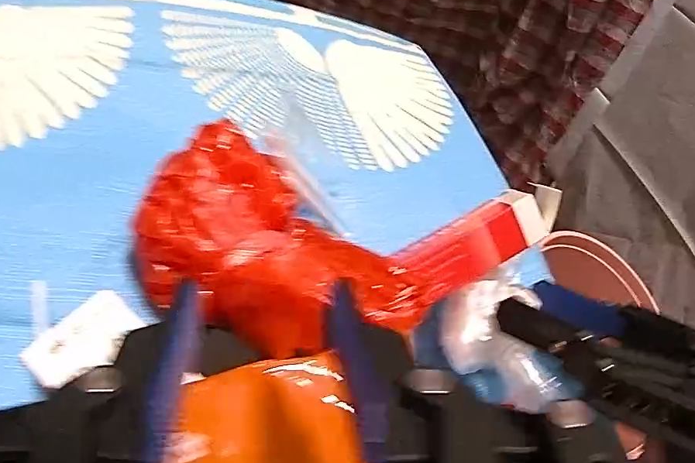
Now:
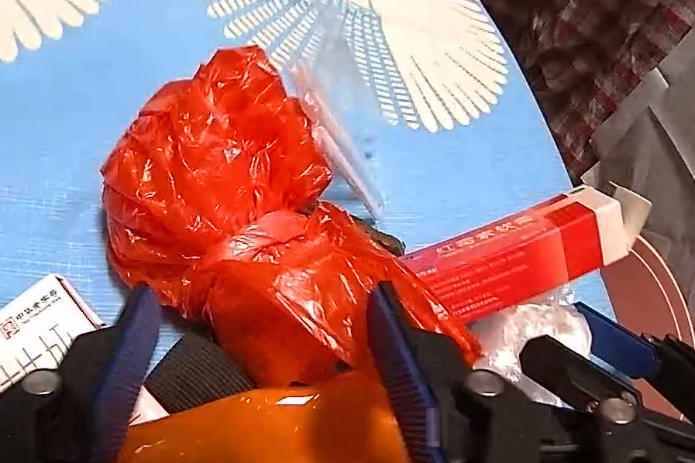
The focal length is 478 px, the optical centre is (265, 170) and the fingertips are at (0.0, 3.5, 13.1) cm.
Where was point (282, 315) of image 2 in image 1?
[272, 300]
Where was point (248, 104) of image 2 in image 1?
[230, 159]
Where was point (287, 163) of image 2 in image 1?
[264, 195]
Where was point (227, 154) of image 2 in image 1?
[220, 195]
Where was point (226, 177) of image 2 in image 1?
[221, 210]
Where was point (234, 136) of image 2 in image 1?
[223, 182]
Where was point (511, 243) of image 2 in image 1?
[450, 240]
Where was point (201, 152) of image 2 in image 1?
[201, 196]
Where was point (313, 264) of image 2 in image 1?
[294, 263]
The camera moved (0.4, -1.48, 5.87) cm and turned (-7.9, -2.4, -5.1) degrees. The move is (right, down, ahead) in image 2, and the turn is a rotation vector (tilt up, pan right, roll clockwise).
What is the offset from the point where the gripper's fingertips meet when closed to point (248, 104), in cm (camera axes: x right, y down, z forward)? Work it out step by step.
In image 1: (230, 159)
Lens distortion: too large to triangulate
Depth ~ 14.3 cm
Right of the camera = (x - centre x) * depth / focal length = (248 - 265) * 14.3 / 478 = -0.5 cm
Down from the camera = (y - centre y) * depth / focal length = (104 - 170) * 14.3 / 478 = -2.0 cm
Offset = (right, down, depth) - fingertips = (-0.5, -2.0, 14.3) - (0.0, 3.5, 13.1) = (-0.5, -5.5, 1.2) cm
Between the fingers? no
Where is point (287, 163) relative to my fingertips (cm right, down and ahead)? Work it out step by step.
In image 1: (264, 195)
Lens distortion: small
With the camera's turn undone = (264, 195) rotated by (7.9, 2.4, 5.1) degrees = (285, 130)
Disparity in y = 130 - 163 = -33 px
Pixels from centre = 130 - 170 = -40 px
Depth = (focal length * move down - pixels from centre * move ahead) / disparity = (478 * (-1.48) - (-40) * 5.87) / (-33) = (-707.44 - (-234.8)) / (-33) = -472.64 / (-33) = 14.3 cm
Right of the camera = (x - centre x) * depth / focal length = (287 - 265) * 14.3 / 478 = 0.7 cm
Down from the camera = (y - centre y) * depth / focal length = (163 - 170) * 14.3 / 478 = -0.2 cm
Offset = (right, down, depth) - fingertips = (0.7, -0.2, 14.3) - (0.0, 3.5, 13.1) = (0.7, -3.7, 1.2) cm
Between the fingers? no
